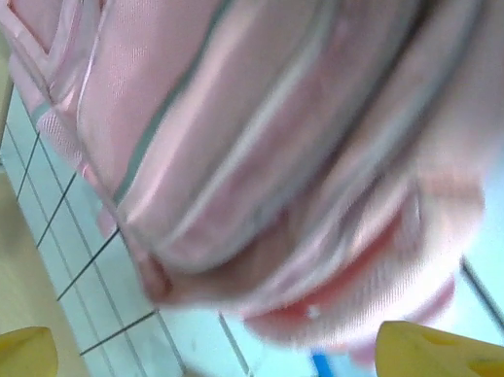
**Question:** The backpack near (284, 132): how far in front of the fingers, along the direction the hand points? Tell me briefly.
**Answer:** Still 10.6 centimeters.

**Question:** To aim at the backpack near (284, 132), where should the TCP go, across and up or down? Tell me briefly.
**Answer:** Jog 3.4 centimeters to the right and 2.3 centimeters up.

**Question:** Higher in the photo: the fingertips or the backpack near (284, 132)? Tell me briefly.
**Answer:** The backpack near (284, 132) is higher in the photo.

